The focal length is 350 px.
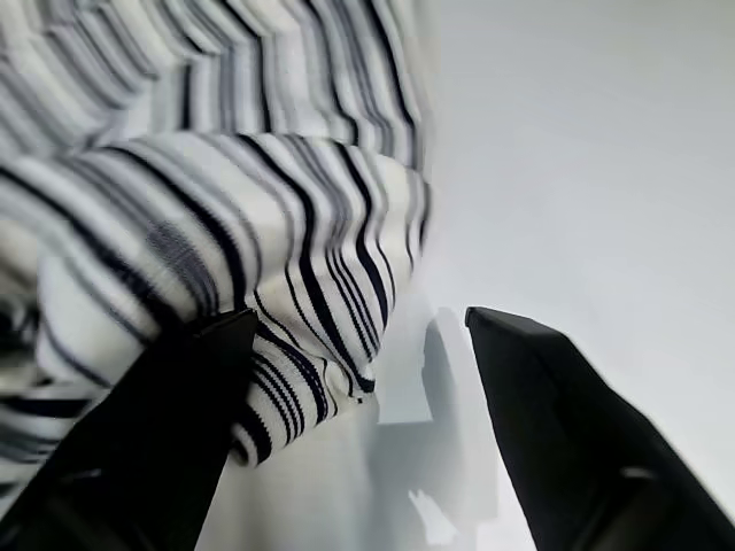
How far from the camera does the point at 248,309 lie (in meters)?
0.095

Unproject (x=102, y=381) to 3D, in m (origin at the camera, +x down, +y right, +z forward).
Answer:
(0.018, -0.055, 0.072)

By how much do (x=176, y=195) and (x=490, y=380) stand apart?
0.090 meters

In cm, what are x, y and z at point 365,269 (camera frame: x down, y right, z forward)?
(-0.9, 0.0, 11.6)

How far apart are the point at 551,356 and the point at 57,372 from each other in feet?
0.322

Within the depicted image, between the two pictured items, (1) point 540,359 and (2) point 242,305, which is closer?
(1) point 540,359

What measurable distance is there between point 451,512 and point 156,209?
0.364 ft

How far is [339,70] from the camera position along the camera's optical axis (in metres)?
0.147

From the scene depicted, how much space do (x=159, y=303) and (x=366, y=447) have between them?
0.068 meters

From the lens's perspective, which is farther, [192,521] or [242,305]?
[242,305]

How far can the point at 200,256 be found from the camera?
0.084m

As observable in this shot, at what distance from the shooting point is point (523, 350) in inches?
2.76

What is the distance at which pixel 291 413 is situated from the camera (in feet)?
0.340

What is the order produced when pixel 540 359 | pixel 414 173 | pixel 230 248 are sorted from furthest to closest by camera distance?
pixel 414 173
pixel 230 248
pixel 540 359

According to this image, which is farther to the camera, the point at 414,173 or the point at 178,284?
the point at 414,173

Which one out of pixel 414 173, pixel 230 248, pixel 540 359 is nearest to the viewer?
pixel 540 359

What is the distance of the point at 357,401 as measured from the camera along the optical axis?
0.354ft

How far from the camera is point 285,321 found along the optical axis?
106 mm

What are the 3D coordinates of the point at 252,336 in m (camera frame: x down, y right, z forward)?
(0.011, -0.031, 0.095)

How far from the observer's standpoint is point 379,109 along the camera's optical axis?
142 millimetres

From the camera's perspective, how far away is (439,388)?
0.360ft

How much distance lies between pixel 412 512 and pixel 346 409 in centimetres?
3.4
